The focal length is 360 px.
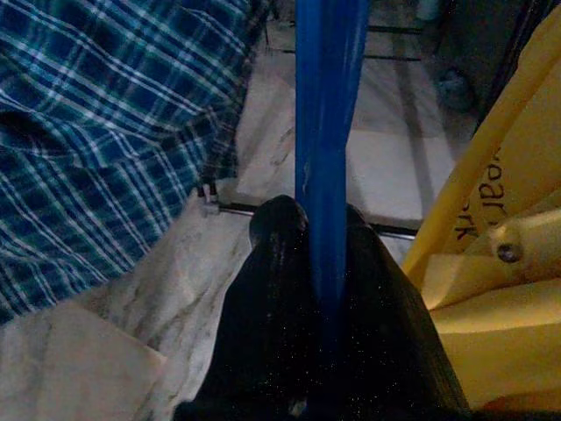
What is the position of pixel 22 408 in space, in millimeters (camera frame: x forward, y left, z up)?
(682, 494, -384)

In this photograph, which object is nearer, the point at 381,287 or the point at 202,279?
the point at 381,287

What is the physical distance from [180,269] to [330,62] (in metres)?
0.781

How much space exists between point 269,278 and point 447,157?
92.3cm

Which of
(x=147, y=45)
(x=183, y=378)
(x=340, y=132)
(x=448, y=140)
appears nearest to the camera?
(x=340, y=132)

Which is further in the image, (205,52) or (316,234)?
(205,52)

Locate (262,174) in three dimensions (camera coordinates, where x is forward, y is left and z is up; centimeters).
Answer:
(88.0, 4.4, 8.1)

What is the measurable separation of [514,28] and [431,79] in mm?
393

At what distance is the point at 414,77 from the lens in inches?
39.11

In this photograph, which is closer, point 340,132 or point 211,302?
point 340,132

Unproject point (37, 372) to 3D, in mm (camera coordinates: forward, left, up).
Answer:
(708, 485, -328)

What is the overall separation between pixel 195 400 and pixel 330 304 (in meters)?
0.028

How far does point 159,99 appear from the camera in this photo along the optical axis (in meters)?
0.184

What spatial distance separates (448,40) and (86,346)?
1120 mm

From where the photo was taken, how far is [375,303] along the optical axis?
6.2 cm

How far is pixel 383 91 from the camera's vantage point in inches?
38.38

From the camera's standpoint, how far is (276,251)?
0.070 meters

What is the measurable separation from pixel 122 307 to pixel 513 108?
0.770 metres

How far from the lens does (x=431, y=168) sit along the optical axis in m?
0.862

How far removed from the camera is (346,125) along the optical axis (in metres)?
0.063

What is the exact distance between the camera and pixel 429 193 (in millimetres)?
834

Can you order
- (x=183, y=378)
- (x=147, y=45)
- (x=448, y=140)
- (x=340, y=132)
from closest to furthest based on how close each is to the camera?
1. (x=340, y=132)
2. (x=147, y=45)
3. (x=183, y=378)
4. (x=448, y=140)

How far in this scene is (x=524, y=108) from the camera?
236 mm
